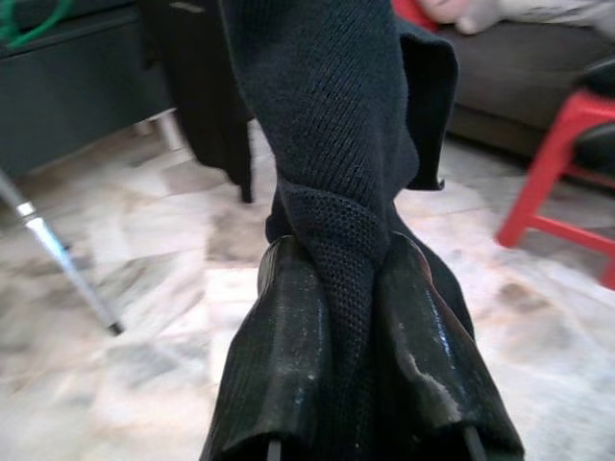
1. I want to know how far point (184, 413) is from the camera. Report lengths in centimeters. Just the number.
83.9
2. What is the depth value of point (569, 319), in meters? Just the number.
0.966
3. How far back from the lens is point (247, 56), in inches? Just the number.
3.3
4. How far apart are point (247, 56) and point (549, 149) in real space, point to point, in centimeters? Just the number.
107.8
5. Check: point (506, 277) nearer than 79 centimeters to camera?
no
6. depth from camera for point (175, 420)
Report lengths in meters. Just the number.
0.830
